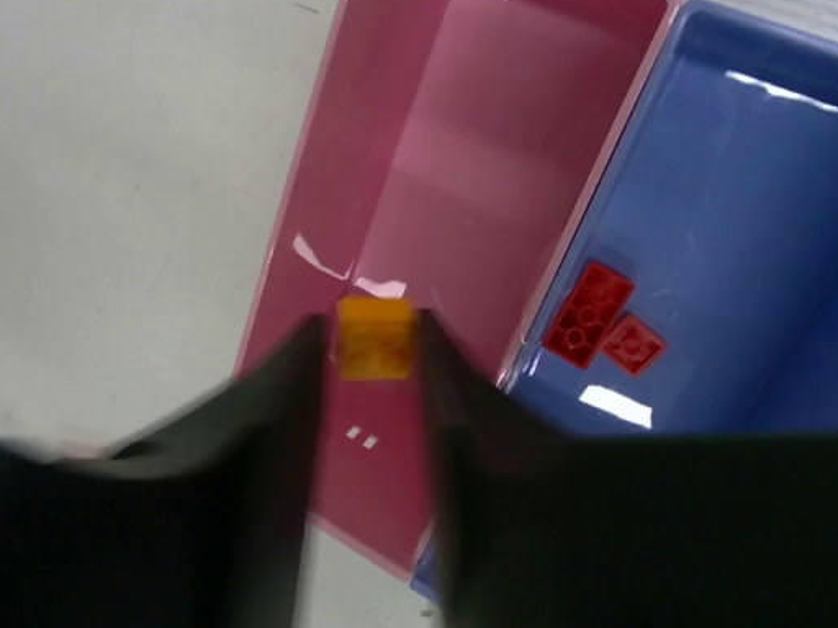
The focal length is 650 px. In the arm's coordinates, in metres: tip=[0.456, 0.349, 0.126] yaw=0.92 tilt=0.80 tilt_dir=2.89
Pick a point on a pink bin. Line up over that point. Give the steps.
Pink bin: at (486, 61)
Spot straight below the gripper: (371, 325)
Offset right in the picture ≈ 0.006 m
Offset up in the picture ≈ 0.067 m
Picture right, in the arm's axes = (cos(yaw), sin(yaw)) = (cos(0.92), sin(0.92)) = (0.606, 0.796)
Picture up, in the arm's axes = (-sin(yaw), cos(yaw)) = (-0.796, 0.606)
Move = offset right * picture right + offset up * picture up = 0.006 * (0.606, 0.796) + 0.067 * (-0.796, 0.606) = (-0.050, 0.045) m
Goal = tip + move = (0.456, 0.349) + (-0.050, 0.045) = (0.406, 0.394) m
Length of the move = sqrt((-0.050)^2 + 0.045^2) = 0.067 m
Lined up before the move (within 0.02 m)? 0.067 >= 0.02, so no
